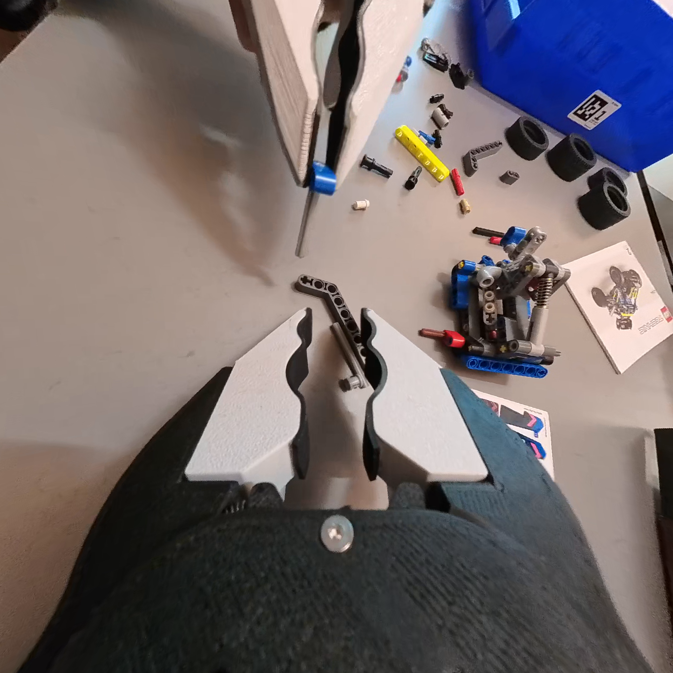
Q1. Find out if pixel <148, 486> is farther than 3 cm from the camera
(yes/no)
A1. Yes.

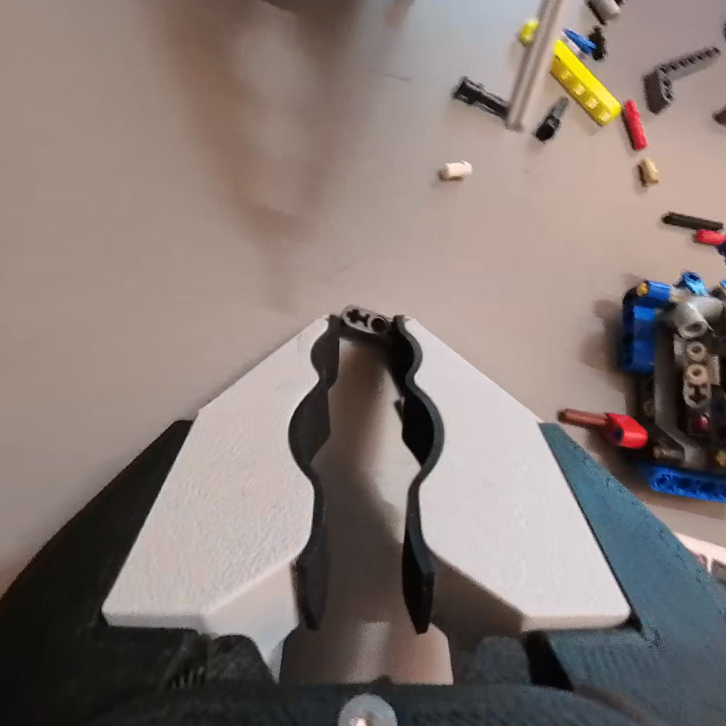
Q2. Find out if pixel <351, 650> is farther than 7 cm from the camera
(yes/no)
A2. Yes.

